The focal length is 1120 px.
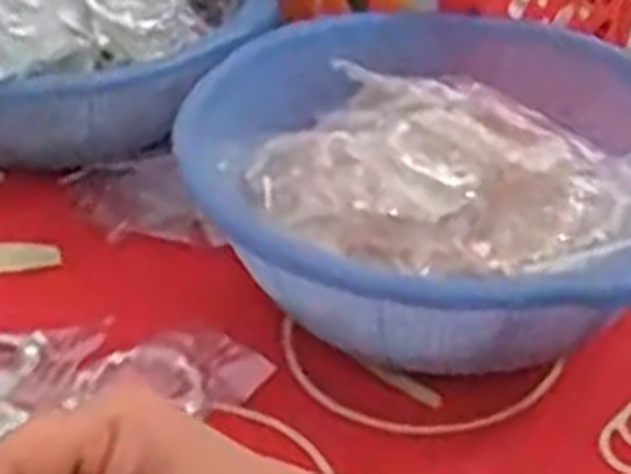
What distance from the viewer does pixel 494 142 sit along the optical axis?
525 mm

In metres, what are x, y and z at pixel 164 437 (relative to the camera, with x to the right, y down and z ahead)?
(-0.047, 0.062, 0.354)

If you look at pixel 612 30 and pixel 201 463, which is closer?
pixel 201 463

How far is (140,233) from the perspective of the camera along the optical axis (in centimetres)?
61.9

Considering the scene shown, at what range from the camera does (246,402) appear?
20.65 inches

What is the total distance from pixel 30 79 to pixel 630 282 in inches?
12.81

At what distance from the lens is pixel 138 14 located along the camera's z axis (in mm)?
653

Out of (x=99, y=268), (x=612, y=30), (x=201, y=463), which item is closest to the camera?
(x=201, y=463)

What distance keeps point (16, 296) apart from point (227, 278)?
4.21 inches

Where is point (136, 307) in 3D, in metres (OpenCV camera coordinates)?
(-0.089, 0.035, 0.572)

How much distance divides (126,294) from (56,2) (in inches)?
7.02

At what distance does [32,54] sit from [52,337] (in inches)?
6.23

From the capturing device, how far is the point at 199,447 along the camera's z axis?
0.359 m

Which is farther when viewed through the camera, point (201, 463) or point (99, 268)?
point (99, 268)

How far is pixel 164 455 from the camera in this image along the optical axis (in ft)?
1.151

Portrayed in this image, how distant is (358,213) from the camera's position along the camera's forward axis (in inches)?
20.15

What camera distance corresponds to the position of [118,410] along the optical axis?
35.0 cm

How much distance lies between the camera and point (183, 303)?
0.568 m

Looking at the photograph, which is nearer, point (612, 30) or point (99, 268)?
point (99, 268)

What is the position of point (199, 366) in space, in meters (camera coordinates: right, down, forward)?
(-0.054, 0.061, 0.536)

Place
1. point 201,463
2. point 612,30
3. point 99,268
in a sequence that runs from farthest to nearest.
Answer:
point 612,30 > point 99,268 > point 201,463

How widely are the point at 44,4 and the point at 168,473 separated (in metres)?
0.367
